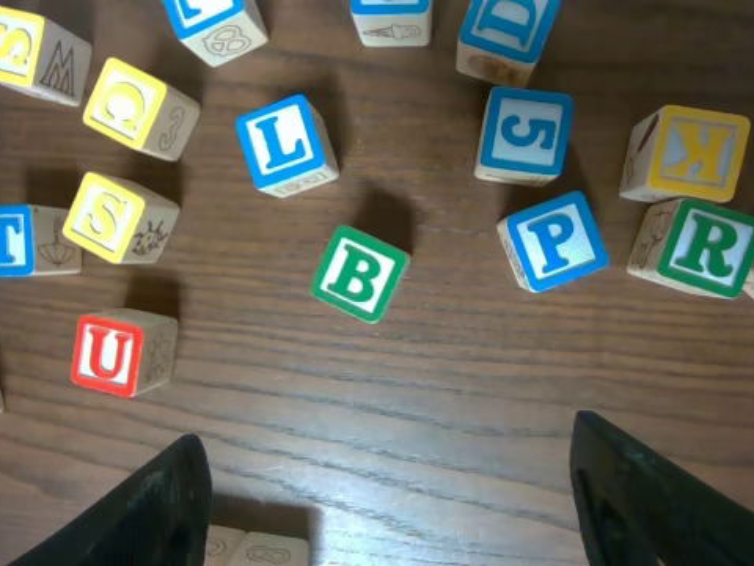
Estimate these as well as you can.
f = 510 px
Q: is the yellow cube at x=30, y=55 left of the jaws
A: Yes
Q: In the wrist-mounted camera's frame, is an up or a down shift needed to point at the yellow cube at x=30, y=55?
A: In the wrist camera frame, the gripper points at the yellow cube at x=30, y=55 by going up.
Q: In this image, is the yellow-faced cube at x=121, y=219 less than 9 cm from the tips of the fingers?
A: No
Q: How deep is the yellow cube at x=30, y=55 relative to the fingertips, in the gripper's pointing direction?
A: Depth-wise, along the approach, the yellow cube at x=30, y=55 lies in front of the fingers by 15.9 cm.
